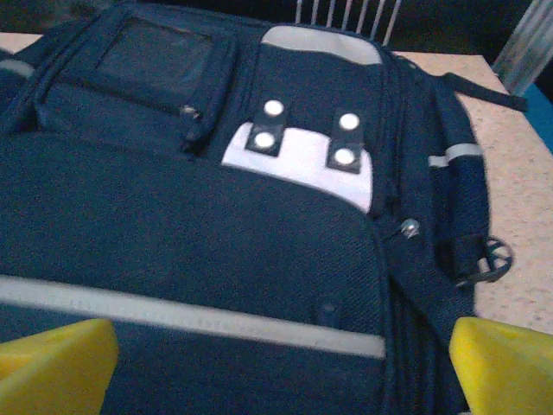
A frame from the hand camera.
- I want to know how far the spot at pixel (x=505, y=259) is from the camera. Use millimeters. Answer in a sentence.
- It's 192 millimetres away.
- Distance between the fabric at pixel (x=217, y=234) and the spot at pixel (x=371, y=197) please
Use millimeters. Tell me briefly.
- Just about 111 millimetres.
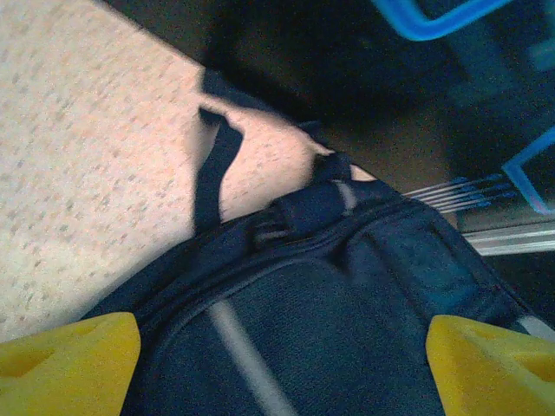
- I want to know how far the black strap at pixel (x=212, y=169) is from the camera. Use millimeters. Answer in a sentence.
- It's 277 millimetres away.
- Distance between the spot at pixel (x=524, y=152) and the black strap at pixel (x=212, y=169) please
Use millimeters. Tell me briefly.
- Just about 359 millimetres.
